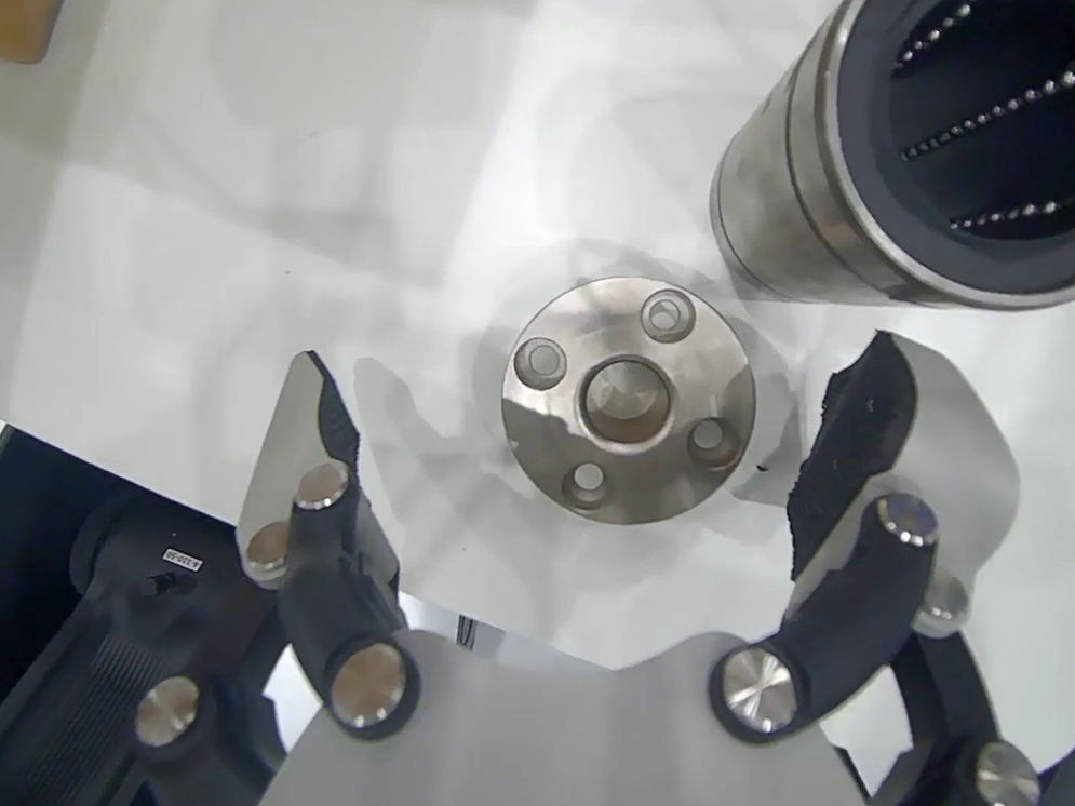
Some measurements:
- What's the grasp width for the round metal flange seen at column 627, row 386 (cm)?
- 5.6 centimeters
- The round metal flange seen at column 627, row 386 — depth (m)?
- 0.119 meters
